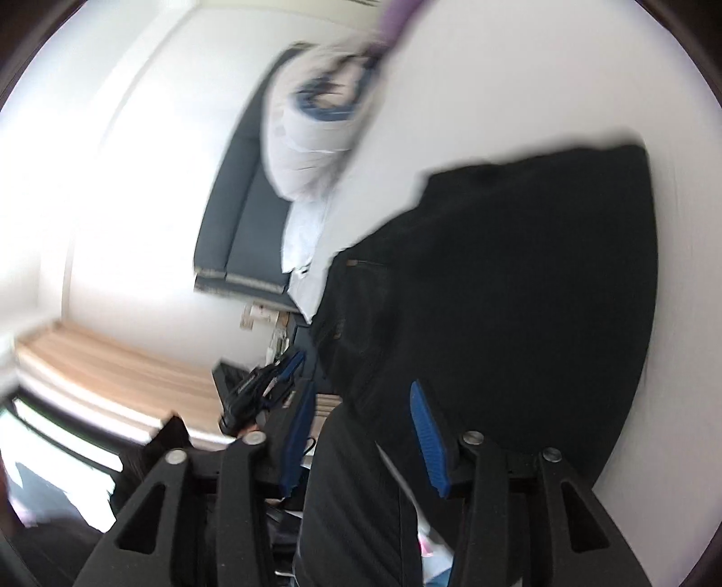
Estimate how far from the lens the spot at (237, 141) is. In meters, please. 1.193 m.
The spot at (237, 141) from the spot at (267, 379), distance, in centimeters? 143.5 cm.
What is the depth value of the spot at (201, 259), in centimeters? 122.7 cm.
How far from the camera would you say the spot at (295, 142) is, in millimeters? 672 mm.
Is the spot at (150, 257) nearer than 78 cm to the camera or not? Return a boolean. False
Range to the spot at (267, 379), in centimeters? 33.3 cm.
